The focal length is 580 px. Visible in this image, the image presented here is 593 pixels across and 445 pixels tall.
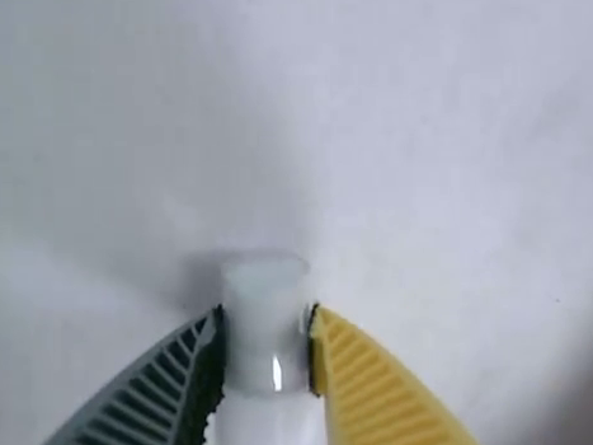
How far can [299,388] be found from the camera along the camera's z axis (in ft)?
0.409

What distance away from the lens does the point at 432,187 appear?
0.406 feet

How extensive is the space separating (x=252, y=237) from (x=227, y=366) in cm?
2.8

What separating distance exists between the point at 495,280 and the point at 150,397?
82 millimetres

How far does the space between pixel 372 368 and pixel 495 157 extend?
0.165ft

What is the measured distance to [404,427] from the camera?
0.095 meters

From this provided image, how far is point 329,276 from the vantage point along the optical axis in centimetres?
13.2

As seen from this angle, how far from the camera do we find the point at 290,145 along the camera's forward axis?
119 mm

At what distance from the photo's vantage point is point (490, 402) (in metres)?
0.154

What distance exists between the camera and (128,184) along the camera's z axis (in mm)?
121

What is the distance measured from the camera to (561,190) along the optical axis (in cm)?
12.7

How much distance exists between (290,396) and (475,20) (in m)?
0.084

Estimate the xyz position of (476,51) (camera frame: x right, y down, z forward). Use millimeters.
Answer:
(34, -33, 113)

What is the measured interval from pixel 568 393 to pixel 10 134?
14.7 centimetres

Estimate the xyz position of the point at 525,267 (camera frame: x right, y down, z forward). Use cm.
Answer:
(5.2, 1.0, 13.5)

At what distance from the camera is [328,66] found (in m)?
0.112

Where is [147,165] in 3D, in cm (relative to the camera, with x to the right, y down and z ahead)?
(-3.1, -1.2, 11.9)
